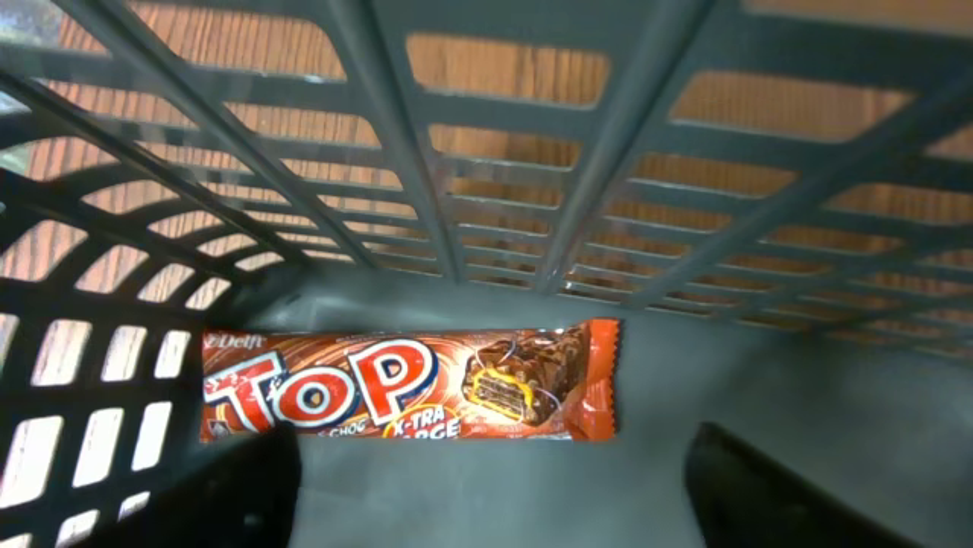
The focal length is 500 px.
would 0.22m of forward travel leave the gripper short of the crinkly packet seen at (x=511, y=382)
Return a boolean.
false
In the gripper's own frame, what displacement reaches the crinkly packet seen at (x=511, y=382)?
0.009m right, 0.054m down and 0.088m forward
